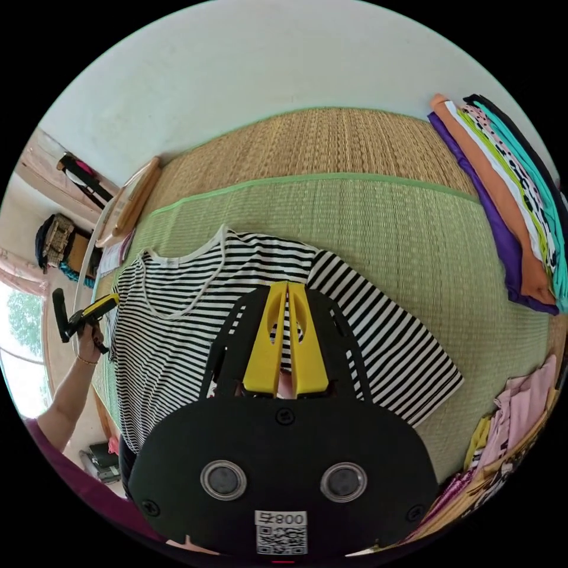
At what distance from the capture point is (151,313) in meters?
0.285

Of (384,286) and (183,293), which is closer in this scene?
(384,286)

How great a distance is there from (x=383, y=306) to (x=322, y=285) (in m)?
0.076

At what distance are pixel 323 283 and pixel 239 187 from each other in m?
0.248

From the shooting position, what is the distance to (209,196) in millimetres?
302

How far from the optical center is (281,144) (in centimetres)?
27.8

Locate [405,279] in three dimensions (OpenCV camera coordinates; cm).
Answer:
(14.4, -1.1, 17.0)

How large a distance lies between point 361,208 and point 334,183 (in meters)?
0.062

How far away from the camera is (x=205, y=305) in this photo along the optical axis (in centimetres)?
24.1

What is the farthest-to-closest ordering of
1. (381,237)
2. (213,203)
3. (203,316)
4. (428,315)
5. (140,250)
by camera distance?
1. (140,250)
2. (213,203)
3. (203,316)
4. (381,237)
5. (428,315)

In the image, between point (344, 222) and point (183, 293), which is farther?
point (183, 293)

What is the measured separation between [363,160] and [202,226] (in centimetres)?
32.3

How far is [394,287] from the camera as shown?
0.566 feet

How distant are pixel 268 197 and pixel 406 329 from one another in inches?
10.83

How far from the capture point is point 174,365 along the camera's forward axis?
0.241m

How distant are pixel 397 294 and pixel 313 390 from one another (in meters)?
0.167

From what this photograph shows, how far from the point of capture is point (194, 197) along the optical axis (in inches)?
12.47

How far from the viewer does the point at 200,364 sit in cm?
22.4

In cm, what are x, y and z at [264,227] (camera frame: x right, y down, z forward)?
(-3.3, -9.3, 24.1)

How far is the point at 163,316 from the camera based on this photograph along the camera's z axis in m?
0.271

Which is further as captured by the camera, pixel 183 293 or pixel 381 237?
pixel 183 293

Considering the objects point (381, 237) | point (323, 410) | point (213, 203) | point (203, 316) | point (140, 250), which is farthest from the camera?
point (140, 250)

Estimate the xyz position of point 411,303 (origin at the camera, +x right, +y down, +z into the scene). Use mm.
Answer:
(148, 17, 163)
